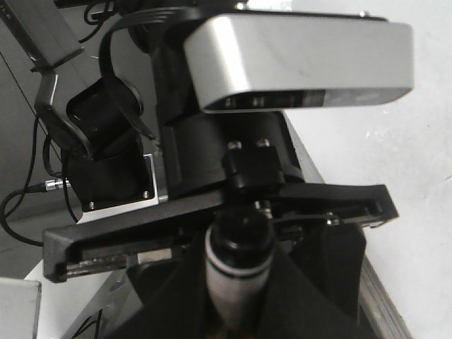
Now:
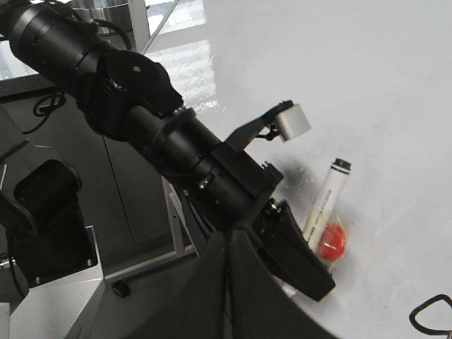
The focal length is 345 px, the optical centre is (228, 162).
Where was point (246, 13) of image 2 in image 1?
out of view
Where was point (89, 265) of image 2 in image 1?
[145, 197]
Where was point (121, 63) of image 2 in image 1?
moved
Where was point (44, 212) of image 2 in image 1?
[100, 136]
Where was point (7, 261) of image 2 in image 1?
[61, 181]
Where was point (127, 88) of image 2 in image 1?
moved
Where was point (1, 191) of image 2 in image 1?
[52, 106]
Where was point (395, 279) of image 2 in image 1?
out of view
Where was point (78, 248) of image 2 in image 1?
[134, 178]
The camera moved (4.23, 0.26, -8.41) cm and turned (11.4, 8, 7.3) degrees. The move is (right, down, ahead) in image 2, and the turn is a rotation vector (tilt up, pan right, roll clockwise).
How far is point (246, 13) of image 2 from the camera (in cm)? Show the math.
Match in image 1: out of view, so can't triangulate
Estimated depth: about 59.1 cm
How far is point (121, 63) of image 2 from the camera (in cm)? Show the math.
Match in image 1: it moved, so can't triangulate
Estimated depth: about 28.3 cm
